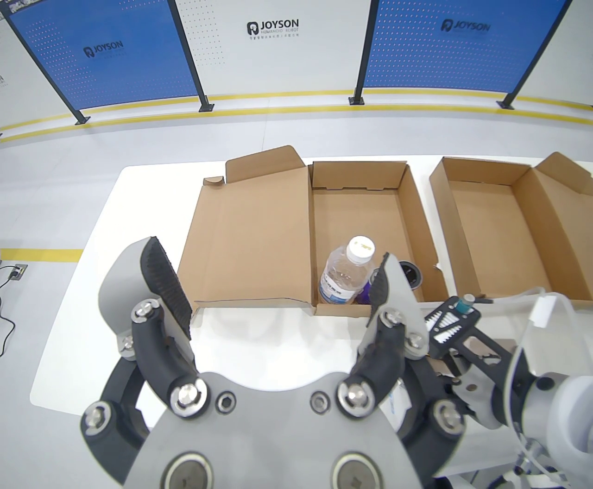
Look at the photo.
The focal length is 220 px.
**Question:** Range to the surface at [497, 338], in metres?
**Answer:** 0.361 metres.

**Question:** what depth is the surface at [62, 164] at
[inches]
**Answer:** 77.0 inches.

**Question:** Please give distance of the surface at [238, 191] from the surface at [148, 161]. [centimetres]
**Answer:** 180.3 centimetres.

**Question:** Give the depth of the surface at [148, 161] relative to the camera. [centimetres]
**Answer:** 186.5 centimetres.

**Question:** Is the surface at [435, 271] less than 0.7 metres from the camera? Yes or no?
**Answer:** Yes.

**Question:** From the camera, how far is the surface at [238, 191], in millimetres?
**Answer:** 522 millimetres.

